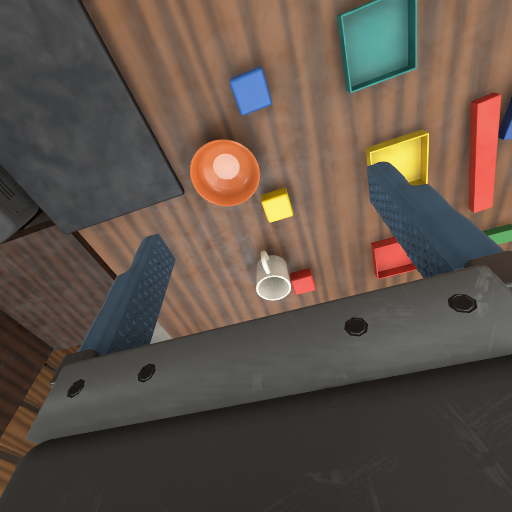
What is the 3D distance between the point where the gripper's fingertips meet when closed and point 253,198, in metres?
0.434

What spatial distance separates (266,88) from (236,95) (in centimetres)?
4.6

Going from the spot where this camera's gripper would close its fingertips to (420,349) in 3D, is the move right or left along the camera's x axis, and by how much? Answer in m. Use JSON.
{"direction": "right", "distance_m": 0.028}

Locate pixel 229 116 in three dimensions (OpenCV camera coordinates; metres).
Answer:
(-0.044, -0.233, 0.482)

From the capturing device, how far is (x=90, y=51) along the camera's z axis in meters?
0.411

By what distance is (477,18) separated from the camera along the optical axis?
410 mm

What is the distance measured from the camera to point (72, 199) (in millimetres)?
553

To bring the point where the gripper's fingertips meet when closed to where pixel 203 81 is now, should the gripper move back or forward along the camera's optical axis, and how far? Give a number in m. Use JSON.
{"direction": "forward", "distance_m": 0.297}

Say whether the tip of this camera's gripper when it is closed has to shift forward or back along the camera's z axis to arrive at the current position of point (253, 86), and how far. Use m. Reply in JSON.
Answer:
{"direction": "forward", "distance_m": 0.275}

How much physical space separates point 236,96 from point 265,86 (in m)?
0.045

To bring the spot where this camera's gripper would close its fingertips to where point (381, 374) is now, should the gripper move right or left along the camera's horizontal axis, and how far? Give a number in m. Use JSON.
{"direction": "right", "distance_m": 0.020}

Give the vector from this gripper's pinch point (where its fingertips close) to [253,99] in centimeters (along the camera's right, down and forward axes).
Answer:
(-0.6, -21.7, 28.5)

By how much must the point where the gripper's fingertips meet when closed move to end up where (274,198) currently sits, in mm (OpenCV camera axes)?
(32, -88, 391)

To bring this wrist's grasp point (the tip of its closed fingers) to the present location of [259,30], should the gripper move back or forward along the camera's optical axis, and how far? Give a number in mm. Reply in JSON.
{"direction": "forward", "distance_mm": 259}

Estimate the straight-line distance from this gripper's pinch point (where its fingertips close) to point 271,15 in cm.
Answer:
40.2

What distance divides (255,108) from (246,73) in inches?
1.87

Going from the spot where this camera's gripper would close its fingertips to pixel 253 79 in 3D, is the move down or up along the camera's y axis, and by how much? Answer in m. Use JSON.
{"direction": "up", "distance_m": 0.237}

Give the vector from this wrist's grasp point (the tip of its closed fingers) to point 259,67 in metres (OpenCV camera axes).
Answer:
(0.002, -0.254, 0.268)

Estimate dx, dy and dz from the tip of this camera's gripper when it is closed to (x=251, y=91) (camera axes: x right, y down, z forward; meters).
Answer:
(-0.009, -0.225, 0.279)

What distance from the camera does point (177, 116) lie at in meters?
0.480
